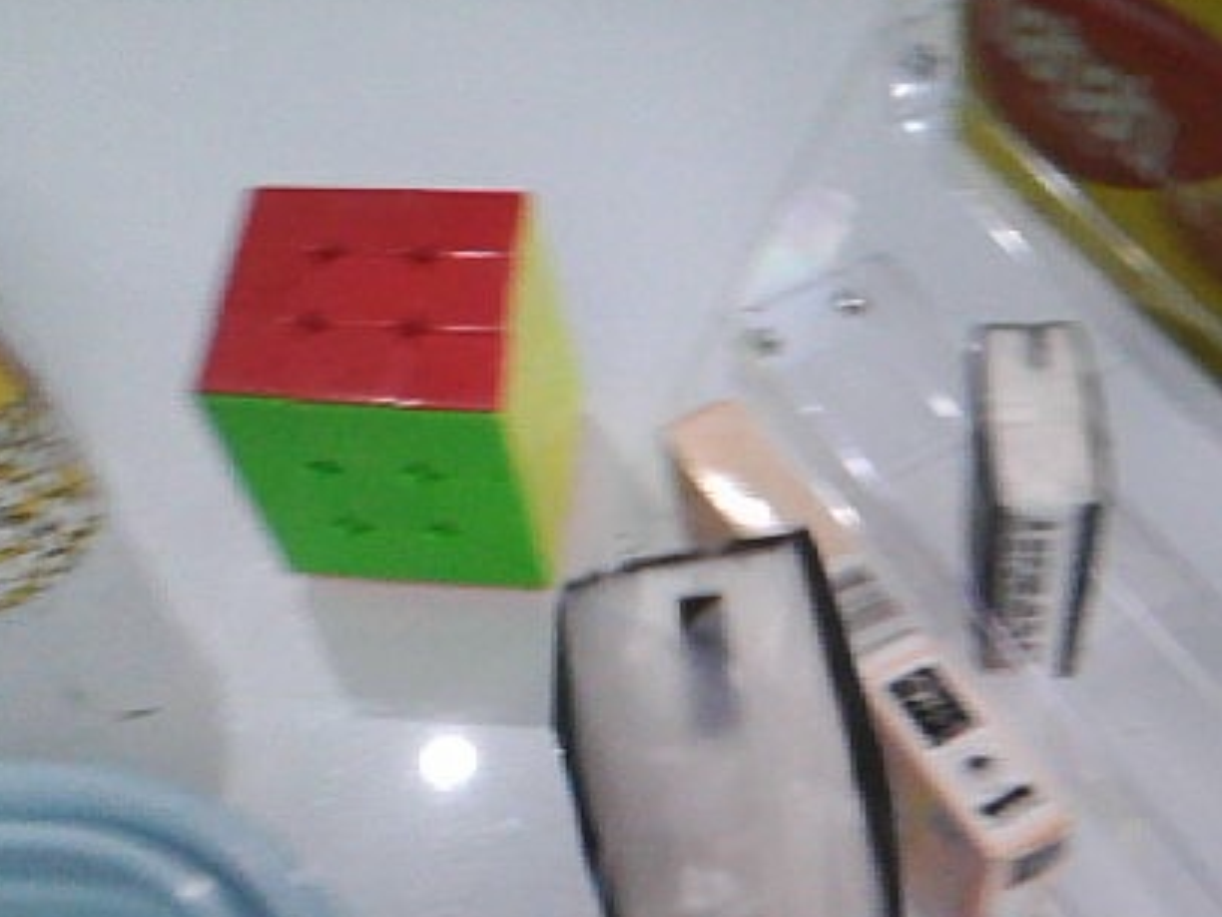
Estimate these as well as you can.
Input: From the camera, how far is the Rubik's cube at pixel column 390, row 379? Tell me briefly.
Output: About 41.3 centimeters.
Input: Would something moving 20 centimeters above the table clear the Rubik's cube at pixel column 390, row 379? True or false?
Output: true
